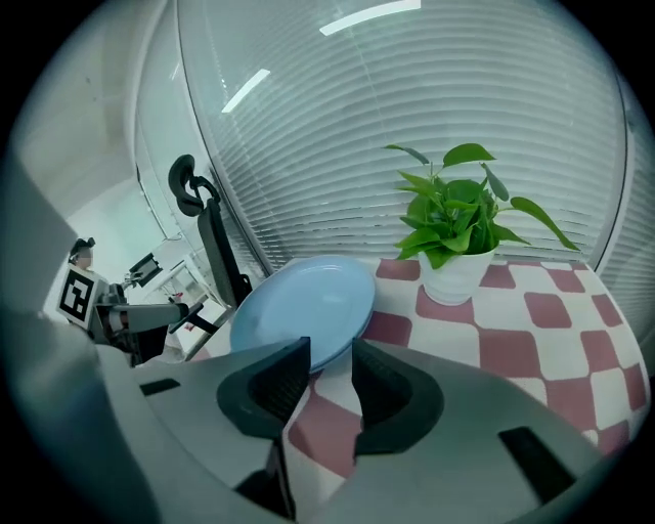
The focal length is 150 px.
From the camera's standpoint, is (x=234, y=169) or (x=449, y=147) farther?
(x=234, y=169)

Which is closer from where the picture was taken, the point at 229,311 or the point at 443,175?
the point at 443,175

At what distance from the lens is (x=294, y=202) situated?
403mm

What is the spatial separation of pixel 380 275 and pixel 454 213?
0.173m

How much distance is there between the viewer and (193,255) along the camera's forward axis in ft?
2.446

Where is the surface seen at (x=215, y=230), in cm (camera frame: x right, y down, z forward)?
(-26.3, -7.2, 30.9)

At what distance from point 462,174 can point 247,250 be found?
0.722 metres

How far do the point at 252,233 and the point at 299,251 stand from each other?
0.227 meters

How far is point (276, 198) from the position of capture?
0.420m

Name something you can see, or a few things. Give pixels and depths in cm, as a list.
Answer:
- potted green plant (455, 219): 13.8 cm

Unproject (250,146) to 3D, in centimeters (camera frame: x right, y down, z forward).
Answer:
(-22.0, -32.4, 34.9)

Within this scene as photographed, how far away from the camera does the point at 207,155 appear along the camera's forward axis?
0.391 meters

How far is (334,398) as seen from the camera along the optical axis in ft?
0.449

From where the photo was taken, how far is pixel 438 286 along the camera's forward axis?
0.567 feet

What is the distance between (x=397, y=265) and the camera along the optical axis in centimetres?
29.6

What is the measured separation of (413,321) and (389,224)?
0.698 ft

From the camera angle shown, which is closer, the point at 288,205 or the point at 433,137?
the point at 433,137

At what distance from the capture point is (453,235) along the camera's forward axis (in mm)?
141
